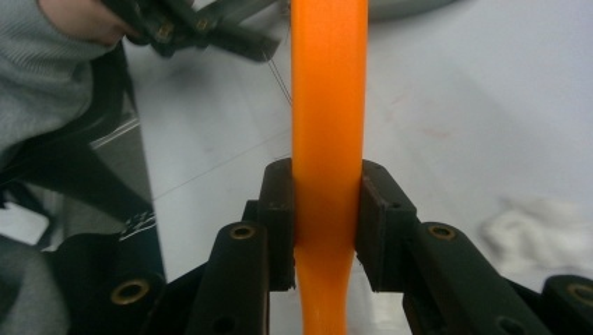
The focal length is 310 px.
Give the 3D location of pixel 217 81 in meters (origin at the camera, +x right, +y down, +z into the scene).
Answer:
(-0.073, -0.080, 0.283)

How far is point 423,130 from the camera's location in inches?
8.38

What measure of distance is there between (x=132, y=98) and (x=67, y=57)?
0.070 m

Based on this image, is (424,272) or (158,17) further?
(158,17)

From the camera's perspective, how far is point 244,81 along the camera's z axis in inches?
10.81

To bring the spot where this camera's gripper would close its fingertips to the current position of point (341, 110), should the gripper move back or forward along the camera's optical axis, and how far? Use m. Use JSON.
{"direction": "back", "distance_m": 0.027}

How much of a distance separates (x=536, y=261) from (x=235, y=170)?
0.201m

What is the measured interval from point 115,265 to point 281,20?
0.315 meters

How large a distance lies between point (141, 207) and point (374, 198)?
1.552ft

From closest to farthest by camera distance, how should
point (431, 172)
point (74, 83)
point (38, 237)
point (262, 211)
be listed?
point (262, 211)
point (431, 172)
point (74, 83)
point (38, 237)

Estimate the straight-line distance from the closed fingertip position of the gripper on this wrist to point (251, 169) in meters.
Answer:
0.134

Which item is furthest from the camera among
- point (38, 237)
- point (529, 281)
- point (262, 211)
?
point (38, 237)

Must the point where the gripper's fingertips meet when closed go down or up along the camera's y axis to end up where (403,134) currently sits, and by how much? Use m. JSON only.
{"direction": "up", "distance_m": 0.030}

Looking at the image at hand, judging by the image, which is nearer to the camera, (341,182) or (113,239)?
(341,182)

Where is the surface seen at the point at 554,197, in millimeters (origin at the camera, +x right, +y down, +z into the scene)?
(149, 18, 174)

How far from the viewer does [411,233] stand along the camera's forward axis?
7.4 cm

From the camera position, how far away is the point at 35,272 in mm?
285

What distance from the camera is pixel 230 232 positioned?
0.072 meters

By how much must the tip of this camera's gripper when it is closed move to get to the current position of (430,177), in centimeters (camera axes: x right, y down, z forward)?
(7.9, 0.1, 8.7)

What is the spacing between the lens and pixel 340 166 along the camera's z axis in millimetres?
89

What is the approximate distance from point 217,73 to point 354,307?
23.0cm

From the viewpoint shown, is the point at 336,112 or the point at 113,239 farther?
the point at 113,239

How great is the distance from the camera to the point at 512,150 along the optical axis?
0.191 m

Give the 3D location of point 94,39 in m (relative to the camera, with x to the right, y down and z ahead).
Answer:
(-0.157, -0.099, 0.235)

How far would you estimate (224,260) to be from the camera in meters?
0.062

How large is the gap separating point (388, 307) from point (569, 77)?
19.0 centimetres

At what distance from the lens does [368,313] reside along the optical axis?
17.8 centimetres
